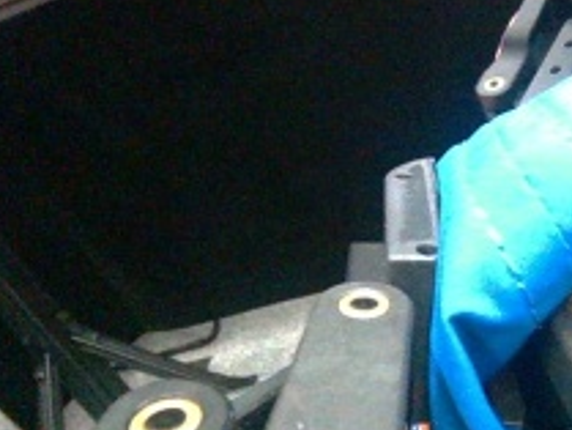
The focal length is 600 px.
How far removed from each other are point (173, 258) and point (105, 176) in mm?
250

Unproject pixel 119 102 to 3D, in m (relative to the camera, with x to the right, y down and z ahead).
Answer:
(-0.329, -0.228, 1.261)

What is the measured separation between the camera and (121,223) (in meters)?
1.443

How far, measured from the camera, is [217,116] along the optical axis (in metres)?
1.236

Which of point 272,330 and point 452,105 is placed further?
point 272,330

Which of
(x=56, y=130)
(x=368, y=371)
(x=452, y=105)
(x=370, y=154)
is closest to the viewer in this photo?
(x=368, y=371)

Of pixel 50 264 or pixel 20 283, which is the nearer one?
pixel 20 283

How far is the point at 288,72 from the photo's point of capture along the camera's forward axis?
1.143 m

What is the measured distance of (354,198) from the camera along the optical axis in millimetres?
1285

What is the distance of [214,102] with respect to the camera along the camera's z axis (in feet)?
3.994

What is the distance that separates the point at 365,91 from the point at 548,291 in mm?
1098

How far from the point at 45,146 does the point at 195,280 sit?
0.451 m

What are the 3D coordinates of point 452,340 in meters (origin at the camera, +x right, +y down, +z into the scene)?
(0.020, 0.015, 0.070)

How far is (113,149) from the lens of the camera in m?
1.333

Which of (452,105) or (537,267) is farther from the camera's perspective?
(452,105)

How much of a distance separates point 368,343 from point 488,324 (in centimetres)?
1.5

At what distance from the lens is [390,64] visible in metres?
1.089

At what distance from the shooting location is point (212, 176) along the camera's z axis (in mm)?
1326

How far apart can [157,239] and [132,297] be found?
20.8cm

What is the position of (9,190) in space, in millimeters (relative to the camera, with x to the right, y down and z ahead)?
(-599, -57, 1426)

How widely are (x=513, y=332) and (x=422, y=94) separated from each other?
1098 millimetres

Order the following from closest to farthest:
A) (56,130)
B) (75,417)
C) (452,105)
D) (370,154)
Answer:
(452,105), (370,154), (56,130), (75,417)

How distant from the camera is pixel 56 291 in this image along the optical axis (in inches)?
60.39
